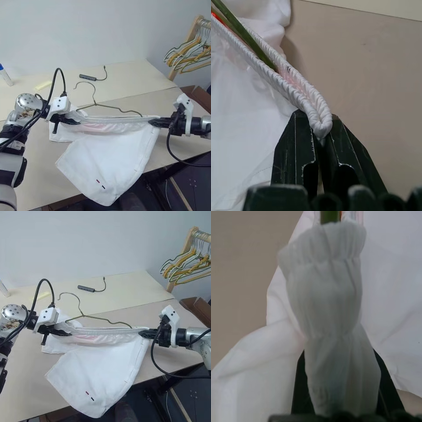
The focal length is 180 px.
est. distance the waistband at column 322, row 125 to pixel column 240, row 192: 182 millimetres.
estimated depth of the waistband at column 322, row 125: 69 millimetres.
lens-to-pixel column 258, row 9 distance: 331 millimetres.
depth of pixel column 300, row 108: 81 millimetres.
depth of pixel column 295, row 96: 83 millimetres.
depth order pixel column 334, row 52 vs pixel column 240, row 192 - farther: Pixel column 334, row 52.
